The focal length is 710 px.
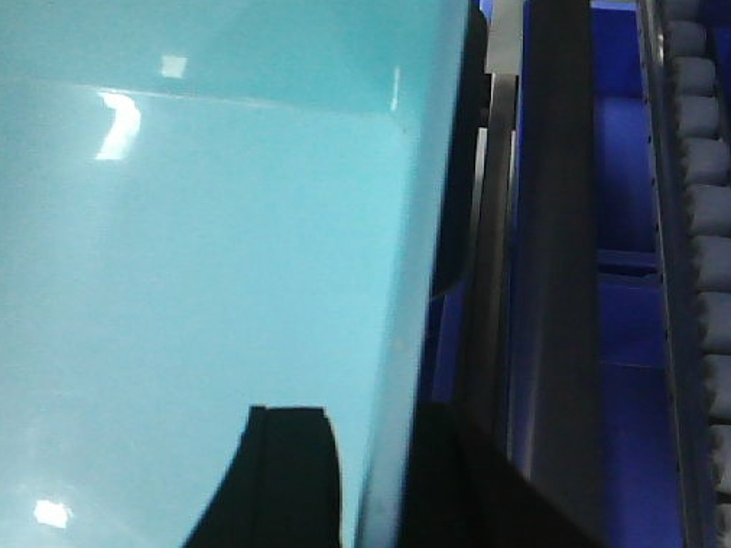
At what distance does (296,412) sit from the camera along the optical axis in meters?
0.104

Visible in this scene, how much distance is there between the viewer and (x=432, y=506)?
8.5 cm

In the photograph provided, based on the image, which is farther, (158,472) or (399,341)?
(158,472)

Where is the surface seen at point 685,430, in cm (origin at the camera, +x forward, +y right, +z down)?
(34.3, 15.0, 7.3)

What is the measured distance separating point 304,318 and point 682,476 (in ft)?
0.717

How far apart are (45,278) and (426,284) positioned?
5.34 inches

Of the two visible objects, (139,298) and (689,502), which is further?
(689,502)

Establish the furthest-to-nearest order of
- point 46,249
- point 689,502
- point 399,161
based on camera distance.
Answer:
point 689,502 > point 399,161 > point 46,249

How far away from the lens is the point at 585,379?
0.312 m

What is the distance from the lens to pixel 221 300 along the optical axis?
20.7cm

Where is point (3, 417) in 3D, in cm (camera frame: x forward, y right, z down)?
(20.1, -10.2, 4.0)

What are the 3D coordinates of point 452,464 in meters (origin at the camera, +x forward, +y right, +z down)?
(0.092, 0.011, 0.024)

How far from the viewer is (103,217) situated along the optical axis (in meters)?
0.205

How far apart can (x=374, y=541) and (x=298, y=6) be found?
0.178 meters

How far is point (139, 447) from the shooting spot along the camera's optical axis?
0.207 metres

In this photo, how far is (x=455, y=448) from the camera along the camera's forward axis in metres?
0.094

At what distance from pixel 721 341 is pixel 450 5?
11.03 inches

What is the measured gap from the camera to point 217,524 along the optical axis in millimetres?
81

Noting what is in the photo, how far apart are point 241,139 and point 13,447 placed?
111 mm

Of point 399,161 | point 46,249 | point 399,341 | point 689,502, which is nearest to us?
point 399,341

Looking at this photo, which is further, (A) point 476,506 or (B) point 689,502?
(B) point 689,502

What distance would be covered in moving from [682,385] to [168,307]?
10.33 inches

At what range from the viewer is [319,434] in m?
0.099
